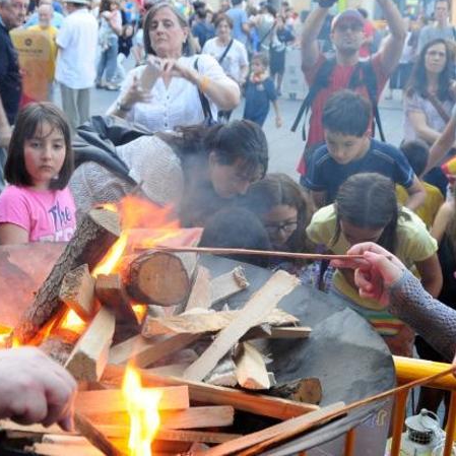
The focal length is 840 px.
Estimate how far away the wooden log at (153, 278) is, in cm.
248.6
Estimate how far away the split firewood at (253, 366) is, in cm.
244.3
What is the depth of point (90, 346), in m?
2.26
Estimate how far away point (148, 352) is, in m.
2.49
